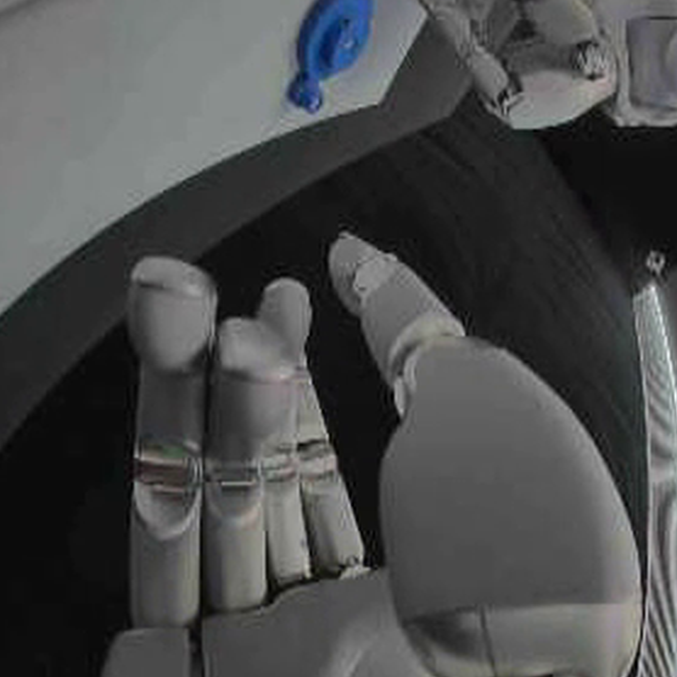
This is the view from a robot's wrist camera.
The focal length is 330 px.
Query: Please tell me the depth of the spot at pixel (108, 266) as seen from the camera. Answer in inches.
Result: 7.2 in
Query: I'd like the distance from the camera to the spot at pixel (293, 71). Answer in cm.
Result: 19.8 cm
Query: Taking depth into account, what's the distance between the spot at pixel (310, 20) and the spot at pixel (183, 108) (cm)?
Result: 8.7 cm
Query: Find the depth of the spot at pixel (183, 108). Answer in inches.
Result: 5.9 in
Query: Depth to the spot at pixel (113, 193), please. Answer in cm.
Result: 14.4 cm
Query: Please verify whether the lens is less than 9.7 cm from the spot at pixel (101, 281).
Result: No
